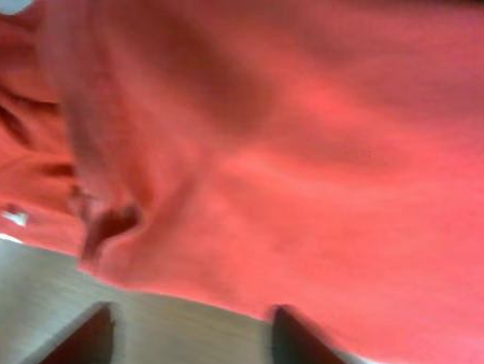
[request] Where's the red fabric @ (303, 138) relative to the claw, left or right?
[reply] Relative to my fingers, the red fabric @ (303, 138) is on my right.
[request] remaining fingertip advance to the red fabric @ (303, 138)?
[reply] The gripper's remaining advance to be level with the red fabric @ (303, 138) is 7.6 cm.
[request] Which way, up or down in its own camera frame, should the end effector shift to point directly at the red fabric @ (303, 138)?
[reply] Judging by the wrist camera, the tool tip reaches alignment with the red fabric @ (303, 138) by moving up.
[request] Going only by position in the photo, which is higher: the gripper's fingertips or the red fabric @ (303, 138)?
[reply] In the photo, the red fabric @ (303, 138) appears higher than the gripper's fingertips.
